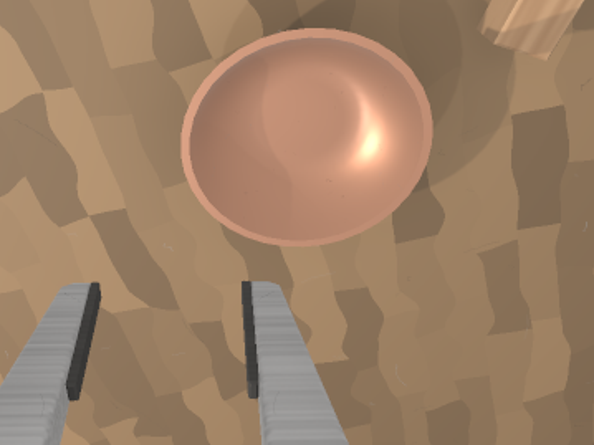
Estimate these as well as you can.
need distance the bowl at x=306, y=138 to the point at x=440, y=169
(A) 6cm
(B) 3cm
A
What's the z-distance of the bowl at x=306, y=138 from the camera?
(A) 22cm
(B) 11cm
A
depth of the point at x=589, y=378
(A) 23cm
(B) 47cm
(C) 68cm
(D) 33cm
D
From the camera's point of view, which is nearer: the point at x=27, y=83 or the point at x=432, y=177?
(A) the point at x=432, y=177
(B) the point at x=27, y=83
B
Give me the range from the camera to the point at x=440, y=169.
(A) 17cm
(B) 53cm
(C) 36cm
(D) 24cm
D
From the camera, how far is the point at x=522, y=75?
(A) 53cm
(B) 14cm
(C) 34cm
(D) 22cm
D
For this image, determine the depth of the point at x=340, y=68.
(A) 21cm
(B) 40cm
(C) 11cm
A
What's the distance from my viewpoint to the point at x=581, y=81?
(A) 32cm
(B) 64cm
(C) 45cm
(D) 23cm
D
